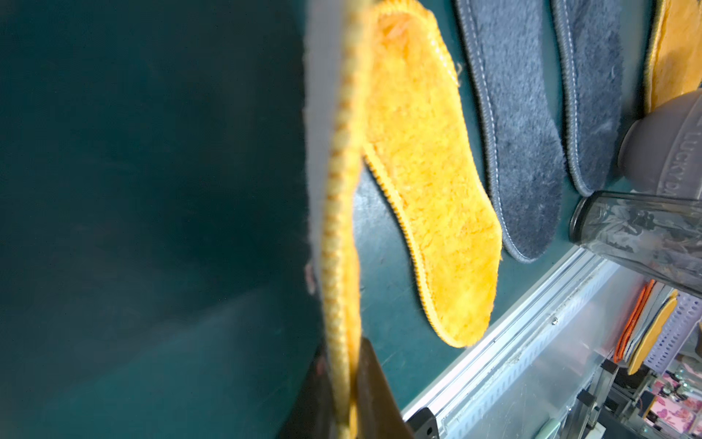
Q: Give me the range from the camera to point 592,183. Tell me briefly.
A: 23.4 centimeters.
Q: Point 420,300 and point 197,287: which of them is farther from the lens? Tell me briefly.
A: Farther: point 420,300
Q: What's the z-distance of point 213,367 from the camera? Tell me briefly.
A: Somewhere near 11.1 centimeters.
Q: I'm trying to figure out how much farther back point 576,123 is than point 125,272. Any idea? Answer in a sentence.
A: It's 10.7 centimeters farther away.
